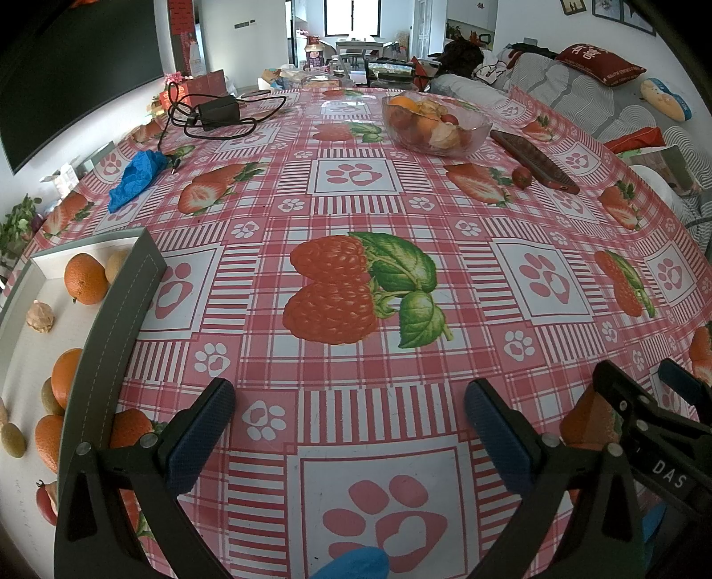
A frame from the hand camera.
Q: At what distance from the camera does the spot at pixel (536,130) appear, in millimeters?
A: 359 mm from the camera.
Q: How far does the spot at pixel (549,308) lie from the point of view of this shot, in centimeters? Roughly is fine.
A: That's 14 cm.
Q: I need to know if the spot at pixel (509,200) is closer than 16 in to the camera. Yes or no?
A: Yes
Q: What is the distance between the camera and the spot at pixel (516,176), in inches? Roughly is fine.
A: I'd say 9 in.
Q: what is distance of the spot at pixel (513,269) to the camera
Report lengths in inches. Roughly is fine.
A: About 6 in from the camera.
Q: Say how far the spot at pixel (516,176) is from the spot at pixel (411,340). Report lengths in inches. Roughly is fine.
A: approx 9 in
